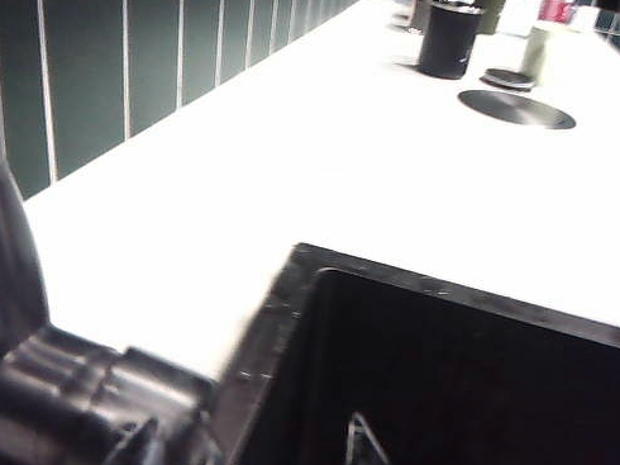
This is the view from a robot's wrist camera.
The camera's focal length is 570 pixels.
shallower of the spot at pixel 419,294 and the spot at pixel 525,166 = the spot at pixel 419,294
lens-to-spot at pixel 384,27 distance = 120.3cm
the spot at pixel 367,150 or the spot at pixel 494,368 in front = the spot at pixel 494,368
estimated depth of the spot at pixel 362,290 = 38.4cm
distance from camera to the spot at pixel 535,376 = 38.2cm
